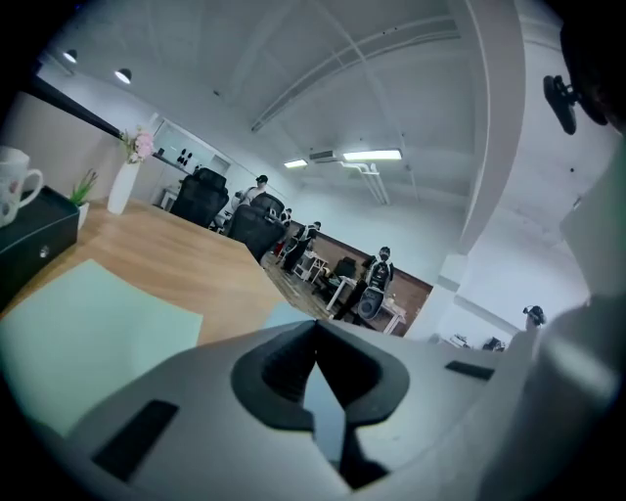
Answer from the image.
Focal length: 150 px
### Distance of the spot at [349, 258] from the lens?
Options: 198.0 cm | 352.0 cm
352.0 cm

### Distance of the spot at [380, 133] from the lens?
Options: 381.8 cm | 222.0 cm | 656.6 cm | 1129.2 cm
222.0 cm

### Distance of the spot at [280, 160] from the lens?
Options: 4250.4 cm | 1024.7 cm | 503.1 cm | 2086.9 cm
503.1 cm

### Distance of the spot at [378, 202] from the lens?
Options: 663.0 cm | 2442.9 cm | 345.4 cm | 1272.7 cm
345.4 cm

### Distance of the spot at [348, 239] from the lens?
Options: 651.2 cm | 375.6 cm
375.6 cm

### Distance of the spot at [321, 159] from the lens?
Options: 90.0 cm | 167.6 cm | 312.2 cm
312.2 cm

